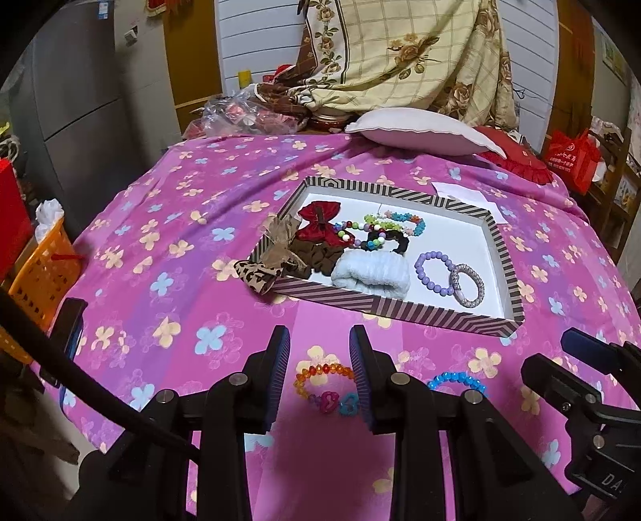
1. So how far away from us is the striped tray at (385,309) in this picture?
Somewhere near 24.6 centimetres.
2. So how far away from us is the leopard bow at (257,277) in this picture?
Somewhere near 24.7 centimetres.
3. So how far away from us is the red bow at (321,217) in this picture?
Somewhere near 35.3 centimetres.
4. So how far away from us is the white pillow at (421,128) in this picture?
Somewhere near 46.9 centimetres.
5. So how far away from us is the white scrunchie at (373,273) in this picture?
Somewhere near 25.1 centimetres.
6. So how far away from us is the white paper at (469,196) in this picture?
Somewhere near 42.8 centimetres.
